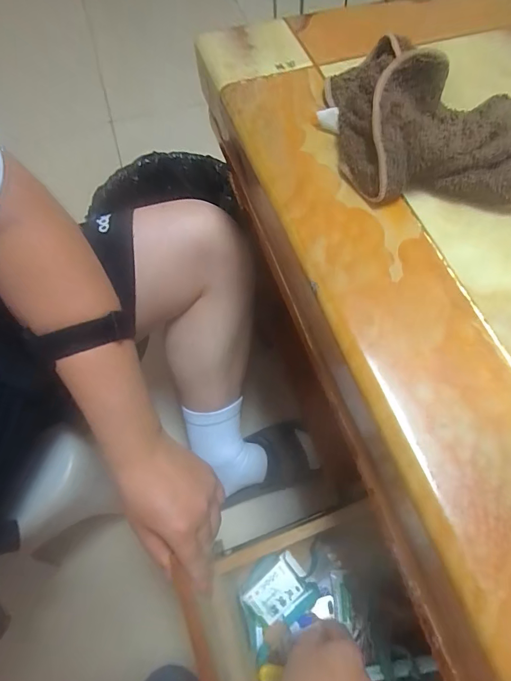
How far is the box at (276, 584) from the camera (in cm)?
43.7
